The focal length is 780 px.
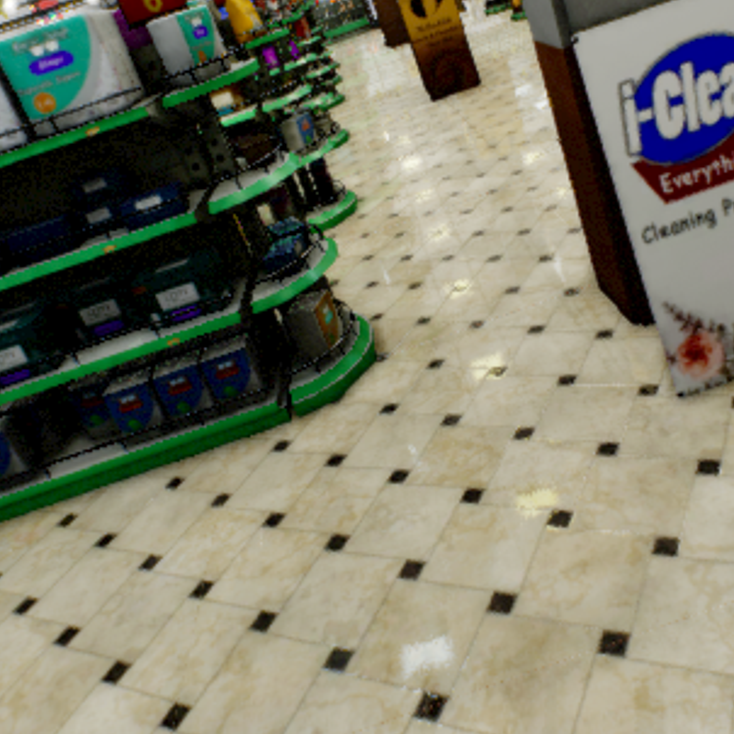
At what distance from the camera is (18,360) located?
4460mm

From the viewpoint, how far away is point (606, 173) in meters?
3.74

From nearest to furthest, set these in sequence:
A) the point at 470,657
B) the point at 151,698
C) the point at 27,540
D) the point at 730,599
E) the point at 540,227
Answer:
the point at 730,599 < the point at 470,657 < the point at 151,698 < the point at 27,540 < the point at 540,227

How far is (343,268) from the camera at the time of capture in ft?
21.5

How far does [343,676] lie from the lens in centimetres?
295

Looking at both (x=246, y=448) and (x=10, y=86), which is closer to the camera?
(x=10, y=86)

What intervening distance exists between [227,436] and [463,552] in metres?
1.89

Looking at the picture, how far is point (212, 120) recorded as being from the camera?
4365mm

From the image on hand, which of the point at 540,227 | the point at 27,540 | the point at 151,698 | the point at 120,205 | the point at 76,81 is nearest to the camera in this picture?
the point at 151,698

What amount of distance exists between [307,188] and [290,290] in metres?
3.89

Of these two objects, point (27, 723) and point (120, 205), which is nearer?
point (27, 723)

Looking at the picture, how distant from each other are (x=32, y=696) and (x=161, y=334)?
1.78 meters

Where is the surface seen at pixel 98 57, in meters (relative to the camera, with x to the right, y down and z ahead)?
(-1.30, -1.53, 3.71)

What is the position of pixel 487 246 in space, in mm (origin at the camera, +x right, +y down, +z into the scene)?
(940, -953, 5882)

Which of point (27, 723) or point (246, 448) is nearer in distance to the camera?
point (27, 723)

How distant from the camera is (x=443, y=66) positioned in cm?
1161

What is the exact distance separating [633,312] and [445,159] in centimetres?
489

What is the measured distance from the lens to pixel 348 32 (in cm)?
2867

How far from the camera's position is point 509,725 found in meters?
2.55

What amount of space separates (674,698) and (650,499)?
0.85 meters

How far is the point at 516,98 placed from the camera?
1005cm

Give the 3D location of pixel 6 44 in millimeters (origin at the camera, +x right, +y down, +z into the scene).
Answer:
(-1723, -1560, 3669)

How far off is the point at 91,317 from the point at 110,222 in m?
0.78
